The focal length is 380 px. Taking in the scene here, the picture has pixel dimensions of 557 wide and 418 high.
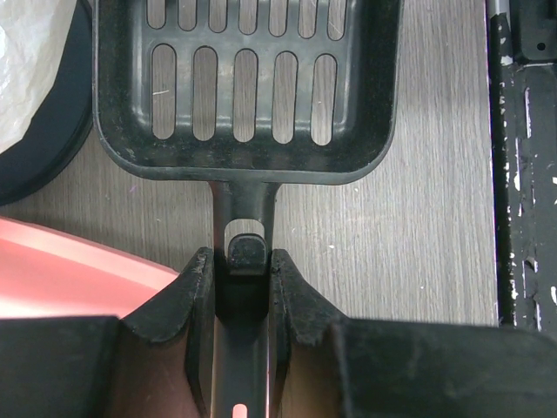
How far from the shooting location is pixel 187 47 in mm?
139

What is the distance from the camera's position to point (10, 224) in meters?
0.216

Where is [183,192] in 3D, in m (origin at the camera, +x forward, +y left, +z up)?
(0.305, 0.079, 0.013)

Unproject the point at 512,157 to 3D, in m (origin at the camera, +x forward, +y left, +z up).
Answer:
(0.311, -0.183, 0.041)

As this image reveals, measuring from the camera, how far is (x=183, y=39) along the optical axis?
0.138 metres

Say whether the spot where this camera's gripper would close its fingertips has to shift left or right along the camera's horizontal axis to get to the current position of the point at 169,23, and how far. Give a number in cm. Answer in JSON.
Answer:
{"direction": "left", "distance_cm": 2.5}

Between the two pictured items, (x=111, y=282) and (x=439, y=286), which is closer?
(x=111, y=282)

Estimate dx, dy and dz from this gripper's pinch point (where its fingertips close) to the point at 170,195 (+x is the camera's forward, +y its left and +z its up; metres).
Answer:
(0.156, 0.074, 0.030)

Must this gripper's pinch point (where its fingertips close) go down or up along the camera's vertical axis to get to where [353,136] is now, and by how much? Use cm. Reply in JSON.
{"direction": "up", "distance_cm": 4.7}

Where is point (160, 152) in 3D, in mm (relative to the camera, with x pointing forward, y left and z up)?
(130, 42, 20)

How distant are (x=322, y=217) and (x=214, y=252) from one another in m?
0.185

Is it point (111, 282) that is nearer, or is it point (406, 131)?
point (111, 282)

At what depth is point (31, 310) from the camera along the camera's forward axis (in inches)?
6.46

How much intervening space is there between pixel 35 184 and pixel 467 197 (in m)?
0.352

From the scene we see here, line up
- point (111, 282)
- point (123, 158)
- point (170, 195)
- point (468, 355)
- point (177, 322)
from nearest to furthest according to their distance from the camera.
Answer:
point (468, 355)
point (177, 322)
point (123, 158)
point (111, 282)
point (170, 195)

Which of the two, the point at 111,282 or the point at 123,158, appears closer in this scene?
the point at 123,158

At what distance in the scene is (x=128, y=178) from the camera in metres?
0.304

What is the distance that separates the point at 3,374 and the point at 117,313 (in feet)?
0.549

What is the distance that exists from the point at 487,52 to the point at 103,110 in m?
0.310

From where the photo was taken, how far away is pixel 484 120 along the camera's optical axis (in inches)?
12.29

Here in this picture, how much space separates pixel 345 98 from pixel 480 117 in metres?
0.212

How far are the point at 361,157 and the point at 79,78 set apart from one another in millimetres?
260

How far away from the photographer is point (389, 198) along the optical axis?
309 millimetres

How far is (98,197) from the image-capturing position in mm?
303

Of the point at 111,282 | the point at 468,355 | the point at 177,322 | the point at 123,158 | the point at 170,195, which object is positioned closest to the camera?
the point at 468,355

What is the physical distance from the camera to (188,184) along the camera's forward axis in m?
0.305

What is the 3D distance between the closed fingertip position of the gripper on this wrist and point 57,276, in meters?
0.116
